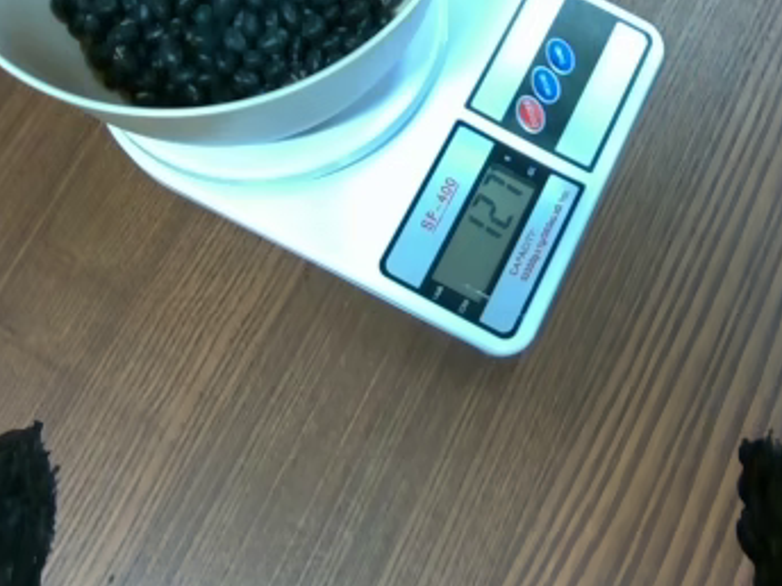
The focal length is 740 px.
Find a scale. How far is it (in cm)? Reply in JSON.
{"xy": [428, 194], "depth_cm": 27.9}
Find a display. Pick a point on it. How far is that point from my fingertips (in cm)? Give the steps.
Where the fingertips would meet: pixel (406, 476), depth ≈ 9.5 cm
Display: pixel (473, 250), depth ≈ 27.5 cm
Forward = object depth − fingertip depth = 27.5 − 9.5 = 18.0 cm
Right of the fingertips ≈ 2.3 cm
Down from the fingertips ≈ -2.0 cm
Total distance = √(forward² + right² + down²) = √(18.0² + 2.3² + (-2.0)²) = 18.3 cm
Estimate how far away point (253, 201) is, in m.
0.280
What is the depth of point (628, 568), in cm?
26.1
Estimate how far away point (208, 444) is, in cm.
27.5
